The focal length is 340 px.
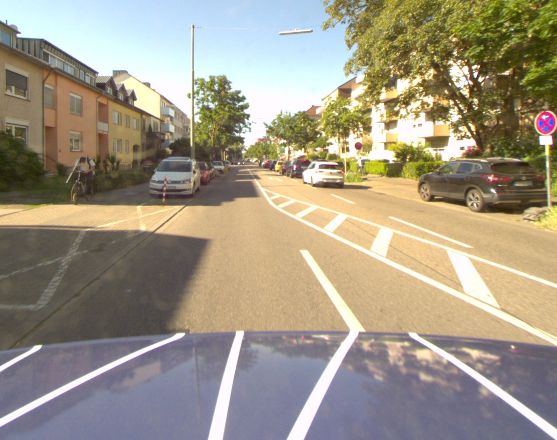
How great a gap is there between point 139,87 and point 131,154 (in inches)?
776

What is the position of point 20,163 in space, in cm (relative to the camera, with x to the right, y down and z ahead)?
(-1172, -247, 1391)

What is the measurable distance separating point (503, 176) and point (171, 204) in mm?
10524

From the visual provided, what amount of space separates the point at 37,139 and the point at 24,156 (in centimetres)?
724

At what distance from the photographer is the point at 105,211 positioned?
1020 cm

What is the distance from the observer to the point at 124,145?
35.9m

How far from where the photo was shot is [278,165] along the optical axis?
140 ft

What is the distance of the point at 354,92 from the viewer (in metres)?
55.9

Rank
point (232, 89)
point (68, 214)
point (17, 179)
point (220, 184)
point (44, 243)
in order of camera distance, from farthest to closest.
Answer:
point (232, 89), point (220, 184), point (17, 179), point (68, 214), point (44, 243)

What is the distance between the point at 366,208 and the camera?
39.5ft

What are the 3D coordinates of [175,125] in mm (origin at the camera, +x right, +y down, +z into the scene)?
(-18486, -16586, 56423)

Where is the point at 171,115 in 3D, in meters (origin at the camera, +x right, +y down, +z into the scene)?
(-18.97, -18.16, 55.38)

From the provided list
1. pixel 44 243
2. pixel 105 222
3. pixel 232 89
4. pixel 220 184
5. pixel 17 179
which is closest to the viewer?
pixel 44 243

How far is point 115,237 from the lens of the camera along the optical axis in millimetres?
7260

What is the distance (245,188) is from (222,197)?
4364 millimetres

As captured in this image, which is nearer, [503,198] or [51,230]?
[51,230]

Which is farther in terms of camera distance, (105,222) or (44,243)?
(105,222)

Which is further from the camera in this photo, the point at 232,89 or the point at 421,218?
the point at 232,89

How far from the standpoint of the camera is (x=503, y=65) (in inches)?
330

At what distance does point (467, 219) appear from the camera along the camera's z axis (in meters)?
10.7

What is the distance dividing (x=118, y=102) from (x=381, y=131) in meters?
32.1

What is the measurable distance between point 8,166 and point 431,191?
57.1ft

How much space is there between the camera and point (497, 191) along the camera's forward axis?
10.2 metres
